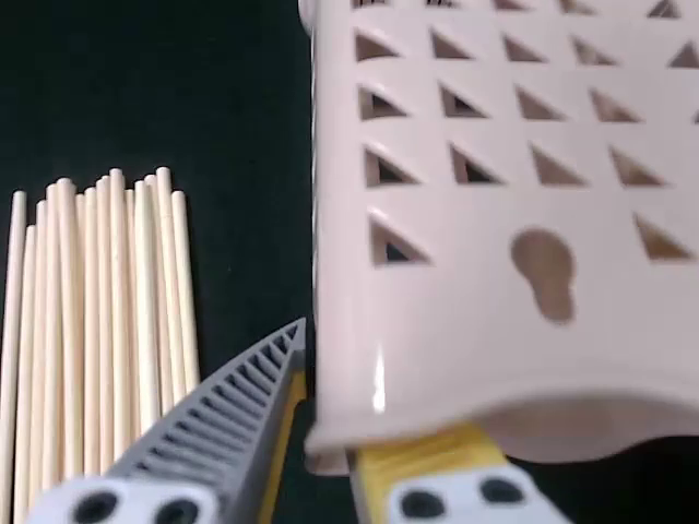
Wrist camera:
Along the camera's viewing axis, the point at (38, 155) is 23.4 centimeters out.
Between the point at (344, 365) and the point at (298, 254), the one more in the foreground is the point at (344, 365).
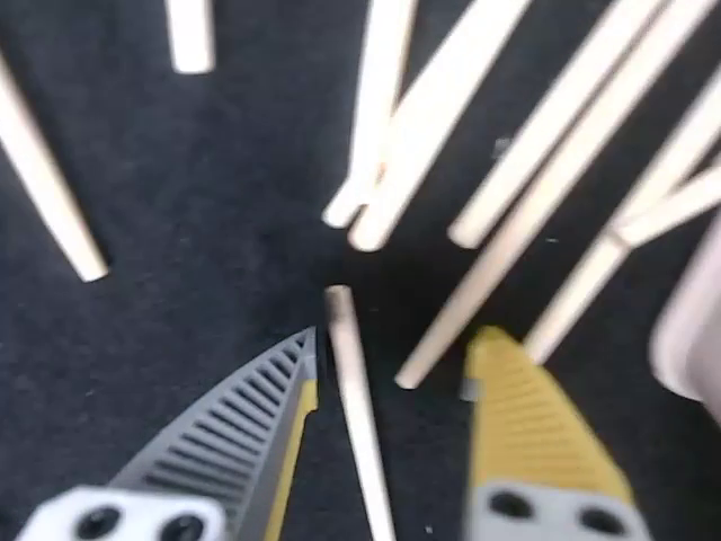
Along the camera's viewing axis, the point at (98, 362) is 11.9 centimeters out.
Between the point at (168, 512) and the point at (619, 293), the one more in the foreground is the point at (168, 512).
